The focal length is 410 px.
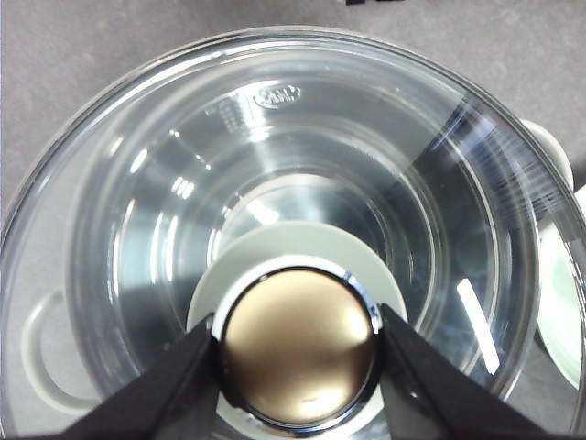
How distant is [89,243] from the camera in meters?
0.19

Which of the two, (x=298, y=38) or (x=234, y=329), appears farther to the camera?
(x=298, y=38)

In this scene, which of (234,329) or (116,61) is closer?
(234,329)

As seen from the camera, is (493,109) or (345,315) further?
(493,109)

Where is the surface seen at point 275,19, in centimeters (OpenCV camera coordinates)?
(-2.6, -17.4, 36.5)

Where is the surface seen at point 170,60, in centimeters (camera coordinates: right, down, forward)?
(-5.2, -6.1, 16.1)

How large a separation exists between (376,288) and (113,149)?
12.7 cm

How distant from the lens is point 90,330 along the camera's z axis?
19.0cm

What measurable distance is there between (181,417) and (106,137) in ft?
0.43

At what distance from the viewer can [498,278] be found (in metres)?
0.21

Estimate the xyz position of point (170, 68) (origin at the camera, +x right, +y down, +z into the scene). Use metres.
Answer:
(-0.053, -0.059, 0.164)

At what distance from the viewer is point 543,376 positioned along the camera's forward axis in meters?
0.35

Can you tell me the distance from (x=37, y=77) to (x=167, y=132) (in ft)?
0.82

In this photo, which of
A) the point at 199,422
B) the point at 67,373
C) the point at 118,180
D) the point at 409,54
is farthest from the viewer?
the point at 67,373

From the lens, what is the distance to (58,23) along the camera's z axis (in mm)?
362

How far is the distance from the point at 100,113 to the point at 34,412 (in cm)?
30.5

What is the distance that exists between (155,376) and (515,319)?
0.616 ft

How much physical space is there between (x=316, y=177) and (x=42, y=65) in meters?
0.26

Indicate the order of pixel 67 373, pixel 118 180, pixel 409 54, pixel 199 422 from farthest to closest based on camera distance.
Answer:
1. pixel 67 373
2. pixel 118 180
3. pixel 409 54
4. pixel 199 422

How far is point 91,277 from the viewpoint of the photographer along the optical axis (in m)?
0.19

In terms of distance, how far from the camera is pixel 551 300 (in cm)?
34.7

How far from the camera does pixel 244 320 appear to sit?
0.10 meters

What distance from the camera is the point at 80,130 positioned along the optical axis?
0.523 feet
